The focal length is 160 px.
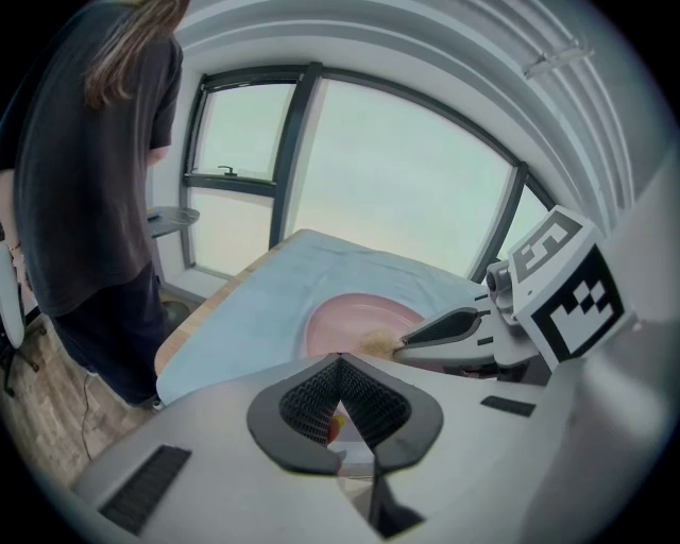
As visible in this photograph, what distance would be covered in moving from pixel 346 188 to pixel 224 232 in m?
0.984

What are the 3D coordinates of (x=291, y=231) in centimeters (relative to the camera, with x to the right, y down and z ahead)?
(-34.8, -30.0, 110.8)

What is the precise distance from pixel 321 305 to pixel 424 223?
3.537 ft

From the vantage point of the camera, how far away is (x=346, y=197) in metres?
0.990

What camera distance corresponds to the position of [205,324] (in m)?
0.185

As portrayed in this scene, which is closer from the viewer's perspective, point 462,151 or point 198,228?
point 462,151

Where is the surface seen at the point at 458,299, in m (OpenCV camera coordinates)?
(0.443, 0.099, 0.515)

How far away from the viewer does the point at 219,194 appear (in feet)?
3.131

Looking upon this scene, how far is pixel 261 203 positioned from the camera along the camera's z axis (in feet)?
3.232

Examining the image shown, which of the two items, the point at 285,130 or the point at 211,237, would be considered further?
the point at 211,237

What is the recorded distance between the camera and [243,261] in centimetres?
119.1

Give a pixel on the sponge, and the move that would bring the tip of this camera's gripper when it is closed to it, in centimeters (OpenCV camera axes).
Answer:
(379, 343), offset (3.6, 2.4, 5.4)

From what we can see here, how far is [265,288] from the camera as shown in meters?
0.298

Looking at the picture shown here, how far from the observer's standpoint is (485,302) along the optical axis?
0.129 metres

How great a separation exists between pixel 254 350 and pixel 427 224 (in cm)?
120.9

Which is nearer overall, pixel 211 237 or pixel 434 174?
pixel 434 174

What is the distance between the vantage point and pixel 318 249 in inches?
22.52

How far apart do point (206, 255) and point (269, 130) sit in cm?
112.9
